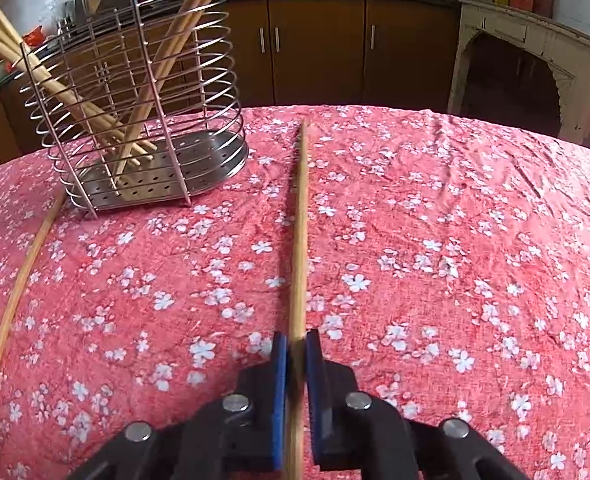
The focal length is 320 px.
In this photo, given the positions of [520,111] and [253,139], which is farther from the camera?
[520,111]

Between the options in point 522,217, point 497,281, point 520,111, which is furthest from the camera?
point 520,111

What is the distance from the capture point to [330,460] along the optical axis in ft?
0.205

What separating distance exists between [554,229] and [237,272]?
0.749 ft

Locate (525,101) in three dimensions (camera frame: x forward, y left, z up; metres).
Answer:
(0.908, -0.898, 0.568)

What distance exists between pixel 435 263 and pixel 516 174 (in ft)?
0.513

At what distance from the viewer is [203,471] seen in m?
0.051

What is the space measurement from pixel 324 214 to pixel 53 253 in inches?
7.46

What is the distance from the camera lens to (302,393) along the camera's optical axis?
10.9 cm

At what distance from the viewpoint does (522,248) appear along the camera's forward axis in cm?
16.5

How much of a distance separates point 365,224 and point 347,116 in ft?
0.503

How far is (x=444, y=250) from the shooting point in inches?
6.49

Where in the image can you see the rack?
(133, 84)

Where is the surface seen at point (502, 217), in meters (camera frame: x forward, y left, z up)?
(0.185, -0.143, 0.018)

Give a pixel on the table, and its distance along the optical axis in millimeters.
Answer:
[503, 238], 172 millimeters

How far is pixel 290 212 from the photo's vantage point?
7.45 inches

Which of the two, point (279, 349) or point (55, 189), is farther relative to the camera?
point (55, 189)

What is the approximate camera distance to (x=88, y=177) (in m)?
0.218

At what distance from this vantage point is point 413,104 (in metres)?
1.288
